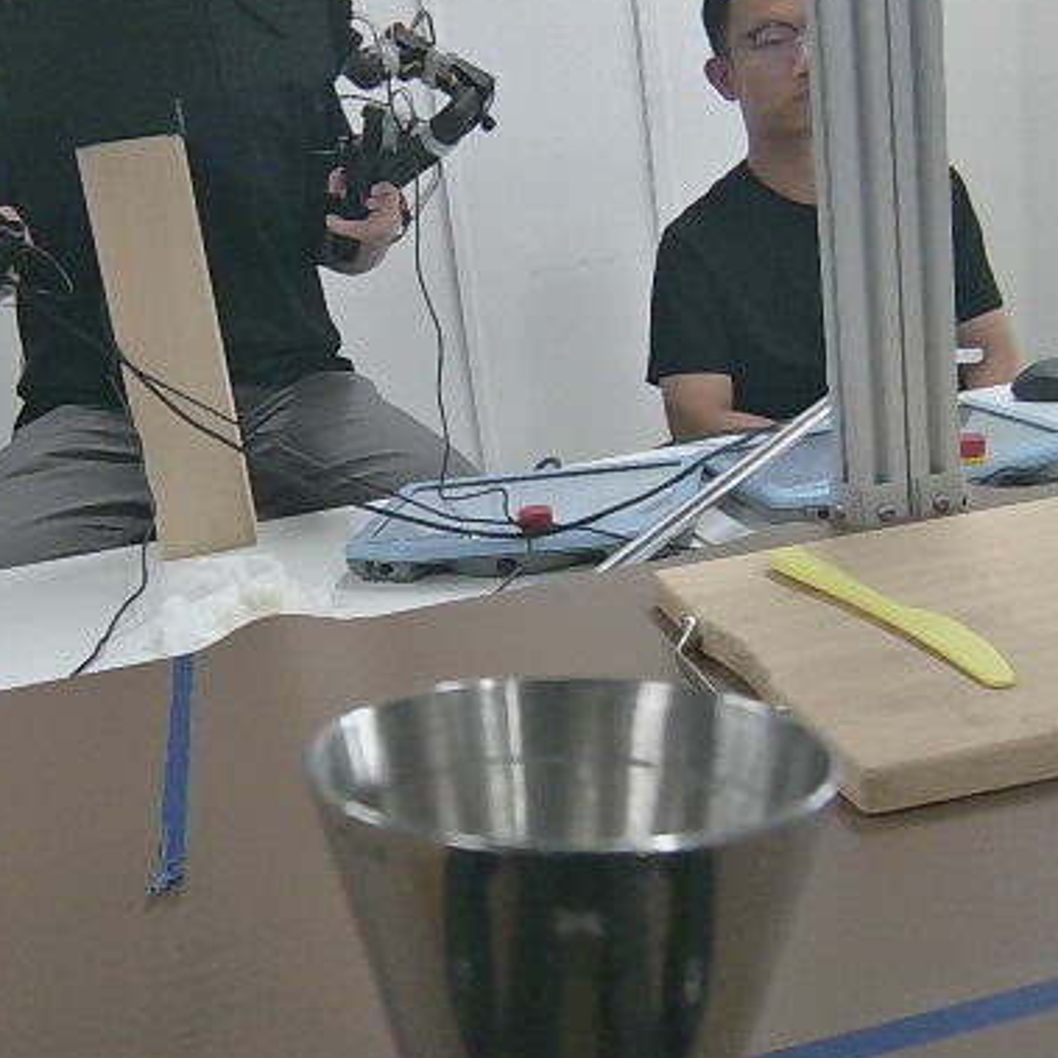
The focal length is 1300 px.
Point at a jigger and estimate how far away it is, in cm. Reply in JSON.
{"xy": [570, 922], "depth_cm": 14.0}
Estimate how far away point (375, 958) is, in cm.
15.8
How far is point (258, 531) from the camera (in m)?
1.32
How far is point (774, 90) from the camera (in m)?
1.70
